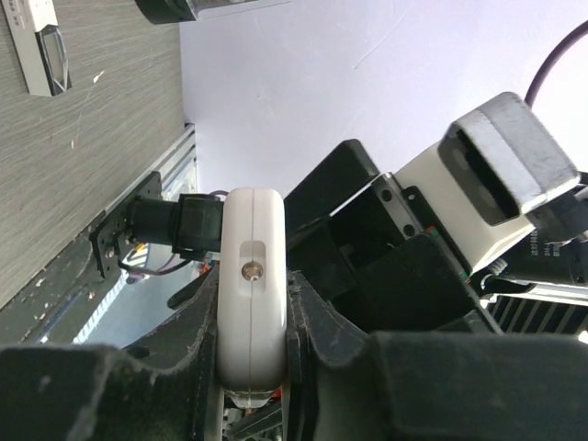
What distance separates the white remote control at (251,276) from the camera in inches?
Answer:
Roughly 3.7 inches
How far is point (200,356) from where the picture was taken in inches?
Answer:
Roughly 3.0 inches
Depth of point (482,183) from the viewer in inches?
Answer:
Roughly 6.8 inches
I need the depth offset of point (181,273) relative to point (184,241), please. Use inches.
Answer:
Roughly 12.0 inches
